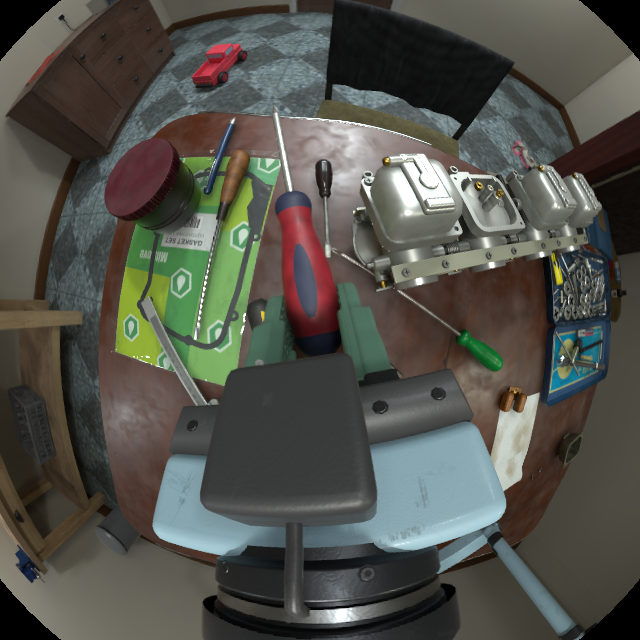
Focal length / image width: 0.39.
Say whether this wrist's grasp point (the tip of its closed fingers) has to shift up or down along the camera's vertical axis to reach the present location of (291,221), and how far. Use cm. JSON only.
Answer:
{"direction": "up", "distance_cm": 5.2}

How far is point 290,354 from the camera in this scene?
0.139 m

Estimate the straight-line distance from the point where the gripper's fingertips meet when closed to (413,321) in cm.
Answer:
16.7

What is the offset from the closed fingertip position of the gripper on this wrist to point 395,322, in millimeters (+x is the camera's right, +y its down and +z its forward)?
(91, 11, 121)

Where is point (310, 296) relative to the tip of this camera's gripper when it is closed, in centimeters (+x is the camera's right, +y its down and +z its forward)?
(-0.1, -0.5, -2.4)

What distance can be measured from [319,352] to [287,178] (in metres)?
0.118

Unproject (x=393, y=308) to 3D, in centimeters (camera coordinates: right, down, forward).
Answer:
(8.5, -1.3, 27.8)

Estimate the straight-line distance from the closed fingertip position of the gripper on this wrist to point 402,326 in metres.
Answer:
0.158

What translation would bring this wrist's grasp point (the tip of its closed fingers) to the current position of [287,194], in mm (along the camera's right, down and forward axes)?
(-17, -71, -17)

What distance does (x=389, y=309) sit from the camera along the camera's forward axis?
10.96 inches

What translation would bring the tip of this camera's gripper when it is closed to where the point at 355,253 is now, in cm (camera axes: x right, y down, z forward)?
(4.0, -6.1, 9.0)

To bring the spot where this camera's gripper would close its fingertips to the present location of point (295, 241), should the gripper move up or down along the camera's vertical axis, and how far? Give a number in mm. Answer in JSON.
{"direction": "up", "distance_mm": 38}

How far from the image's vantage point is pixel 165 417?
0.275 metres

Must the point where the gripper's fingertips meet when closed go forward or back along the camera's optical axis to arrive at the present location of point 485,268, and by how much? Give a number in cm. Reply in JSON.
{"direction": "forward", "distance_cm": 3.0}

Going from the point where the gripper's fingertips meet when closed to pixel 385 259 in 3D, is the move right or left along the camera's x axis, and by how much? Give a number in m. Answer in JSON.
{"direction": "right", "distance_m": 0.057}

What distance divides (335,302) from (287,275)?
3.1cm

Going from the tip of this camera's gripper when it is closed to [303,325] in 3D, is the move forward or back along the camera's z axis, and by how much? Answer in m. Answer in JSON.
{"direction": "back", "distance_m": 0.022}

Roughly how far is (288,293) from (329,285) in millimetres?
24

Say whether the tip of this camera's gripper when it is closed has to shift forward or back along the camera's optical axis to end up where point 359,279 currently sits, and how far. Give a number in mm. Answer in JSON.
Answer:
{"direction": "forward", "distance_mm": 118}

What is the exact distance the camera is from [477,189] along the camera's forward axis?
0.174 meters
